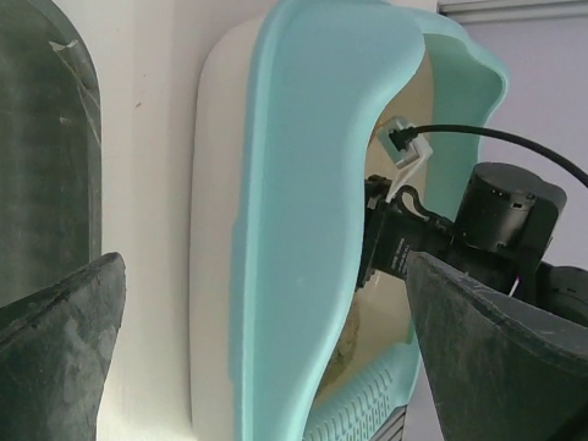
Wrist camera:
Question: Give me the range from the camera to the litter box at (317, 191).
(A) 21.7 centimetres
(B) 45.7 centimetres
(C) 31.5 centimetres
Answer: (C) 31.5 centimetres

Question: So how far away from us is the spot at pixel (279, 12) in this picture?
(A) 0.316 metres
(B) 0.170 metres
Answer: (A) 0.316 metres

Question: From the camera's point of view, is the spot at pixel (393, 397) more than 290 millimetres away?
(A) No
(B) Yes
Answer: (B) Yes

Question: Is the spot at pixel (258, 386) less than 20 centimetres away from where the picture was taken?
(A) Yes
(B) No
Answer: (B) No

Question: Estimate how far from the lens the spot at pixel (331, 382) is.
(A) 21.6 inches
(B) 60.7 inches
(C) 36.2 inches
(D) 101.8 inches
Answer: (A) 21.6 inches

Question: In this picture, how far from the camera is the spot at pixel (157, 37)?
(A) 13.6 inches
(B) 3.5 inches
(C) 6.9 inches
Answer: (A) 13.6 inches

